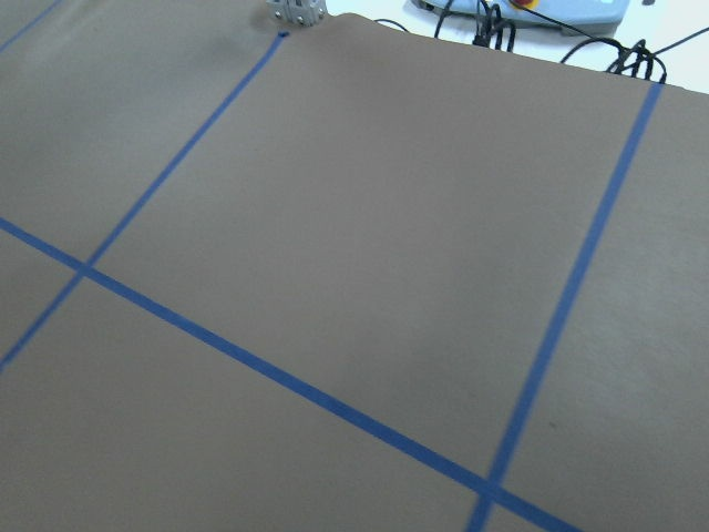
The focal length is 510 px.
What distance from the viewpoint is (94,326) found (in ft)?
1.450

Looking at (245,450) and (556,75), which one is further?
(556,75)

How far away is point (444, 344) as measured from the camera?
15.04 inches

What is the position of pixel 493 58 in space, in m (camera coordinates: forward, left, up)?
(0.532, -0.143, 0.214)

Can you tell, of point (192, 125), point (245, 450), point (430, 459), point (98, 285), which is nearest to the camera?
point (430, 459)

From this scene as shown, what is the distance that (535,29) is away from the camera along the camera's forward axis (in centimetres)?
66.2

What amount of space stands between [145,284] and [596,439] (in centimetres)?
37.8

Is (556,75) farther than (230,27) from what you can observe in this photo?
No

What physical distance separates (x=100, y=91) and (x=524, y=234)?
1.716 feet

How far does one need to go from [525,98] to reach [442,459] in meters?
0.347

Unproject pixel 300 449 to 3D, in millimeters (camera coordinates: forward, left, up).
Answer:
(359, 39, -130)

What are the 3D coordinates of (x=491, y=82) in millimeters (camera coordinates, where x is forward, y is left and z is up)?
(514, -136, 182)

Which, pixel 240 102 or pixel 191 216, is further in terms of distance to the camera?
pixel 240 102

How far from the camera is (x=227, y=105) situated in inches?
22.21

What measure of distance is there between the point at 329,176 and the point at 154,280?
7.29 inches

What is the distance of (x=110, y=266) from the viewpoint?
47.4 cm

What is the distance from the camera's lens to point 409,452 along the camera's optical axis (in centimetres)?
34.6

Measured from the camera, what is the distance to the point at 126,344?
427mm

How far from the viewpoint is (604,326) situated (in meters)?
0.369

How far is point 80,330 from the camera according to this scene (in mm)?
441

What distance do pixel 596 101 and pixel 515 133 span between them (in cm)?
8.4

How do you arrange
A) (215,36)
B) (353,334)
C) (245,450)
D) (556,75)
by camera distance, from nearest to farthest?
(245,450), (353,334), (556,75), (215,36)

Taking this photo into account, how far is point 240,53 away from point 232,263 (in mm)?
295
